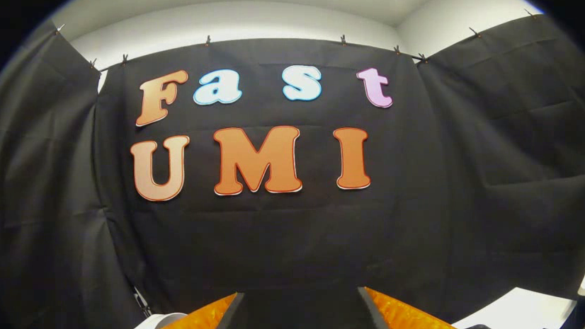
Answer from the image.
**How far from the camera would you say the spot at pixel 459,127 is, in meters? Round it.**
Estimated at 1.07 meters.

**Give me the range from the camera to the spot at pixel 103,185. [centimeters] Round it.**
Depth: 92 centimeters.

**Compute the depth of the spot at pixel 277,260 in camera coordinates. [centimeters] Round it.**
Close to 94 centimeters.

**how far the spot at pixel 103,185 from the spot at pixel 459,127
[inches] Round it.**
It's about 78 inches.

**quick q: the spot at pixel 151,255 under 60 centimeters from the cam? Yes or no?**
no

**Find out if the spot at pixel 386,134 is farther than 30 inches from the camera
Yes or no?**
yes

